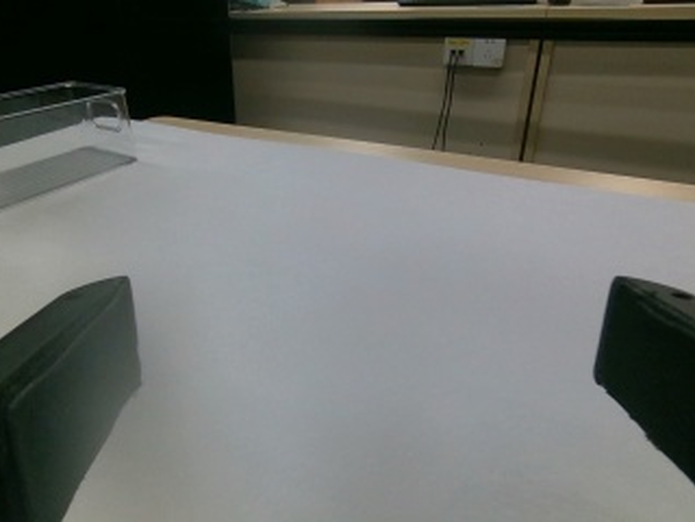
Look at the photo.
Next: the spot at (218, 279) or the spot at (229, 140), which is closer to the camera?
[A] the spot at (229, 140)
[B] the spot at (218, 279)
B

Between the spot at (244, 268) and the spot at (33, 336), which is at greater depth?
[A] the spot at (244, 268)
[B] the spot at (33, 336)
A

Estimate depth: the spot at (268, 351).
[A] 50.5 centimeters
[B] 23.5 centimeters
B

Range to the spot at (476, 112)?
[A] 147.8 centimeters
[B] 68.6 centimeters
A

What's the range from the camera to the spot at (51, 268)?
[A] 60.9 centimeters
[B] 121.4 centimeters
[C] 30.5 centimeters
C

